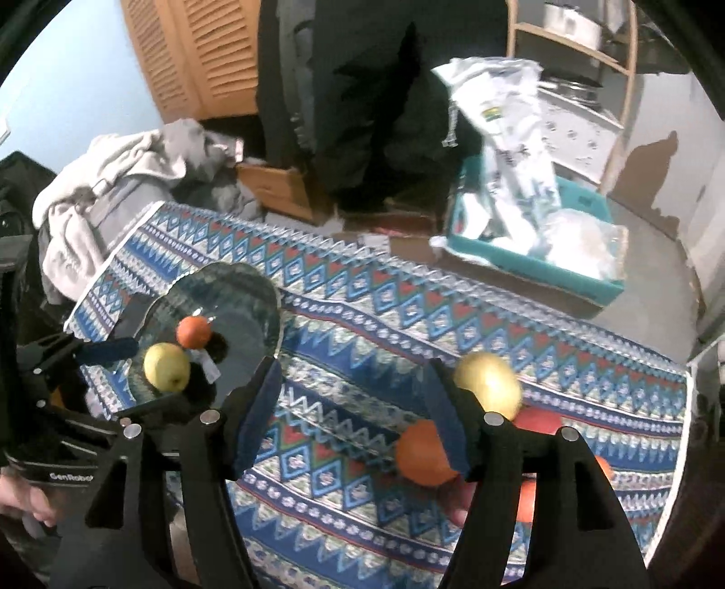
[INFO] the spot at pixel (410, 139) observed depth (cm): 49.5
[INFO] point-to-point distance the spot at pixel (232, 500)–the spot at pixel (273, 163) (cm): 67.7
[INFO] the spot at pixel (379, 470) depth (from camera) (cm): 23.4
[INFO] the spot at pixel (393, 436) range from camera (cm): 25.3
[INFO] proximity winner the spot at pixel (232, 500) vs the spot at pixel (273, 163): spot at pixel (232, 500)
